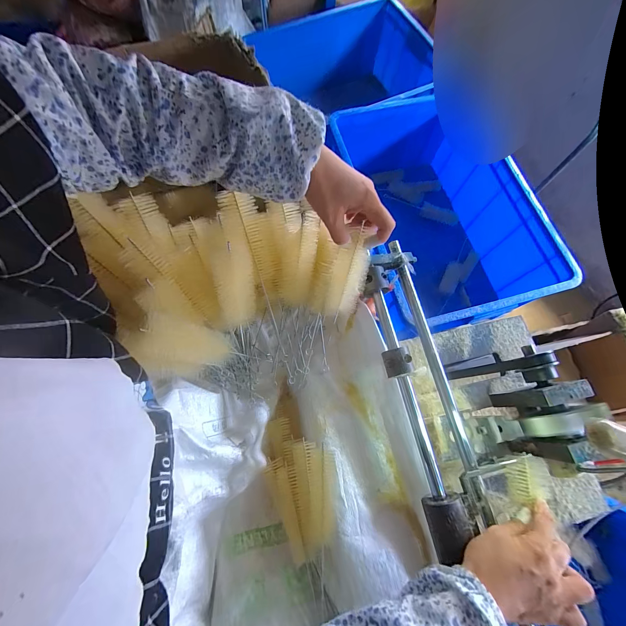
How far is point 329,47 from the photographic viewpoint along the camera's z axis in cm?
103.7

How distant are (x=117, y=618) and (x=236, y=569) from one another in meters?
0.27

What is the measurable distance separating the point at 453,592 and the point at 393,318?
475mm

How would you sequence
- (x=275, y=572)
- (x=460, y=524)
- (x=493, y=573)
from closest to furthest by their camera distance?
(x=493, y=573) → (x=460, y=524) → (x=275, y=572)

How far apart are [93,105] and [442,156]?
1011 millimetres

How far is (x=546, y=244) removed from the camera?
0.69 meters

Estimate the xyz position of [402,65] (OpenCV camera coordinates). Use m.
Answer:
(0.335, -0.929, 1.102)

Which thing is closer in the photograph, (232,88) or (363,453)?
(232,88)

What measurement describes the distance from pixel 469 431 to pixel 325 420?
20.9 cm

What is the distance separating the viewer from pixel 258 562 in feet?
1.32

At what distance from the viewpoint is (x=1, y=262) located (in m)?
0.18

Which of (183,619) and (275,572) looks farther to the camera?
(275,572)

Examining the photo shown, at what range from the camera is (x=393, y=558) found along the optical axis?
1.235ft

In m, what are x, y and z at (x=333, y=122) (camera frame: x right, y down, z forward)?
(0.056, -0.512, 0.789)

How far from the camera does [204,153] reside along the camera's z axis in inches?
10.72

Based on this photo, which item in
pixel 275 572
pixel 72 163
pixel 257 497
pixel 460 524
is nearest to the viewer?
pixel 72 163

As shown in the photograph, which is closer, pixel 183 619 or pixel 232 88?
pixel 232 88

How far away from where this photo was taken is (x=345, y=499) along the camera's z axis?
1.310 ft

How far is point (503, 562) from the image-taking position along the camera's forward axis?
0.904ft

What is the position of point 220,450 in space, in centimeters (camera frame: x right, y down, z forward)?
(-11.4, 16.9, 36.1)

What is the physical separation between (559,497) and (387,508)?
0.26m

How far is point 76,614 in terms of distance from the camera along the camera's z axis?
0.15 m

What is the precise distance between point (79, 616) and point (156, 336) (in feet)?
0.67
